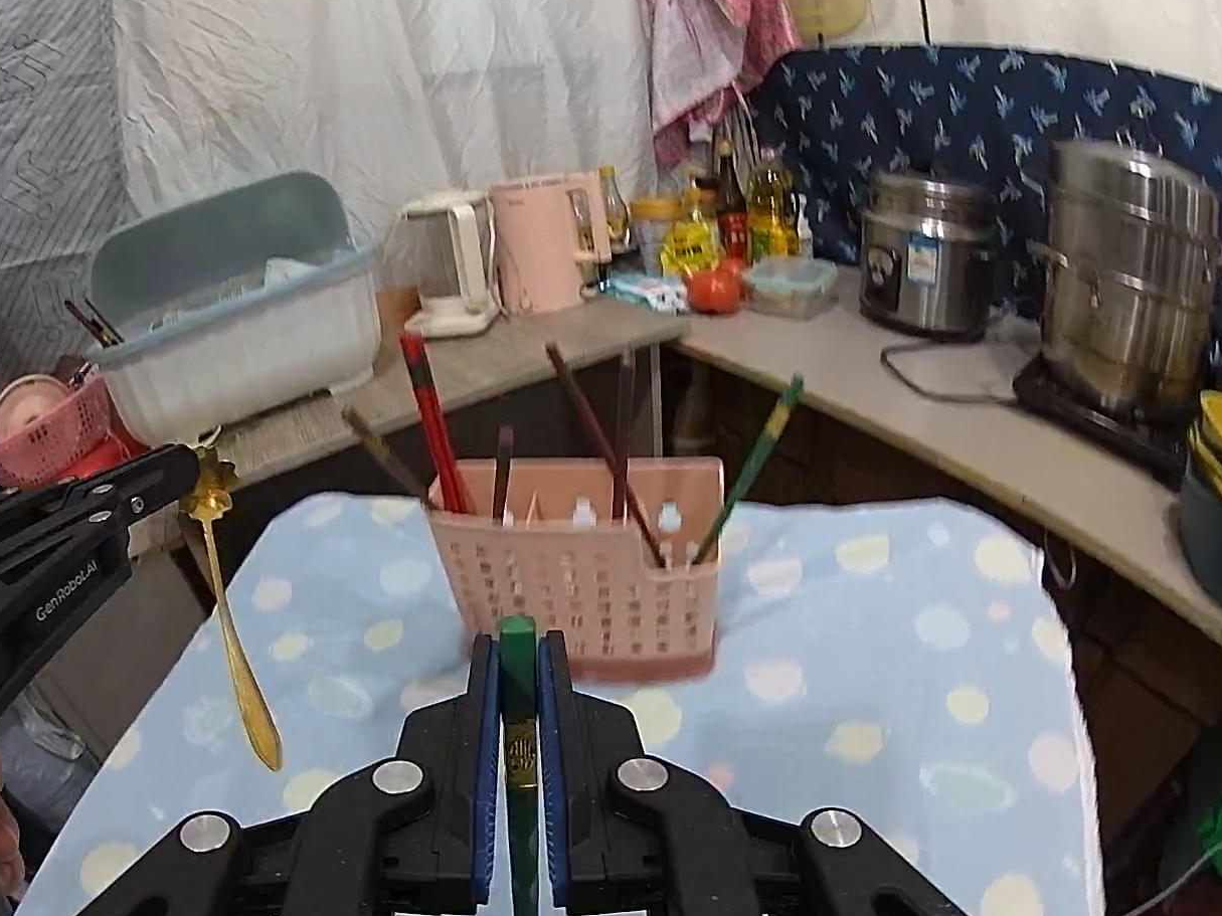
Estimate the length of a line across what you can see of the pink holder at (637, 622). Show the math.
Actual size ≈ 18.0 cm
Edges: (446, 572), (718, 569)
Size in pixels = √((718 − 446)² + (572 − 569)²) = 272 px
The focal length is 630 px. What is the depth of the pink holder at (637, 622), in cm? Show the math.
Depth = focal length × actual size / size in pixels = 630 × 18.0 / 272 = 41.7 cm
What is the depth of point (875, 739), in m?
0.34
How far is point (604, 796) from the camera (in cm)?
7.6
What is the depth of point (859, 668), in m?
0.39
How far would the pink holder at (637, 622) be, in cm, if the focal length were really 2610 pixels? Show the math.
Depth = focal length × actual size / size in pixels = 2610 × 18.0 / 272 = 172.7 cm
